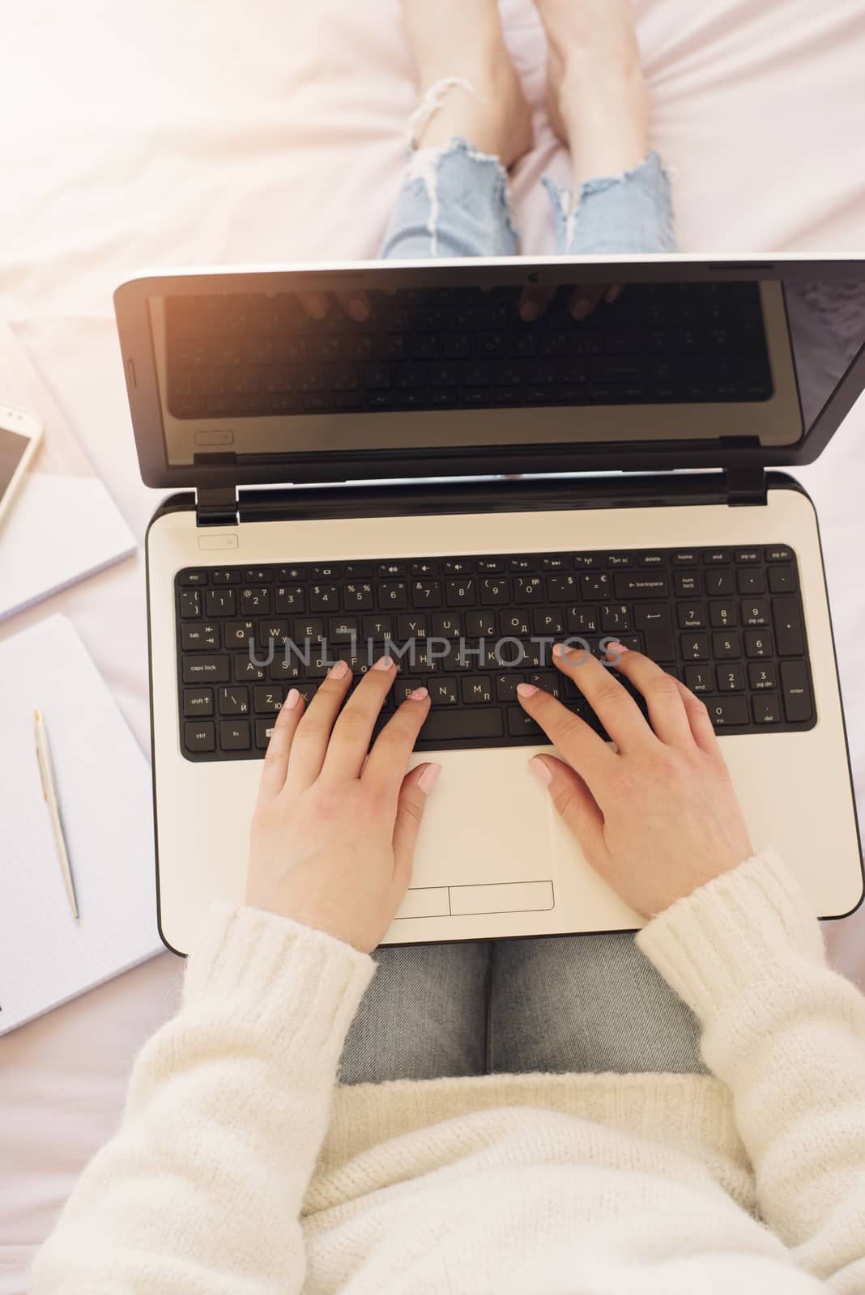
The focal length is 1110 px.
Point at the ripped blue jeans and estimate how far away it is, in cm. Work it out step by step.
Position in the image: (514, 973)
Edges: (501, 170), (521, 1070)
Size in the image = sqrt((521 - 501)^2 + (1070 - 170)^2) = 900 px
Physical size: about 57.1 cm
Depth = focal length * physical size / size in the image = 1110 * 57.1 / 900 = 70.4 cm
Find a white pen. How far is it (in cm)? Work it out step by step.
Position in the image: (52, 803)
Edges: (36, 710), (75, 914)
Size in the image = sqrt((75 - 36)^2 + (914 - 710)^2) = 208 px
Physical size: about 13.5 cm
Depth = focal length * physical size / size in the image = 1110 * 13.5 / 208 = 72.0 cm
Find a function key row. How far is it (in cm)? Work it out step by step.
Position in the image: (483, 566)
Edges: (177, 582), (789, 550)
Size in the image = sqrt((789 - 177)^2 + (582 - 550)^2) = 613 px
Physical size: about 35.8 cm
Depth = focal length * physical size / size in the image = 1110 * 35.8 / 613 = 64.8 cm
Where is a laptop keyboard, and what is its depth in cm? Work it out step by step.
Position in the image: (486, 639)
Edges: (181, 649), (802, 623)
Size in the image = sqrt((802 - 181)^2 + (649 - 623)^2) = 622 px
Physical size: about 35.9 cm
Depth = focal length * physical size / size in the image = 1110 * 35.9 / 622 = 64.1 cm
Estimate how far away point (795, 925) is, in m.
0.59
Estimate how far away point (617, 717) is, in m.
0.63
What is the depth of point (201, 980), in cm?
57.4
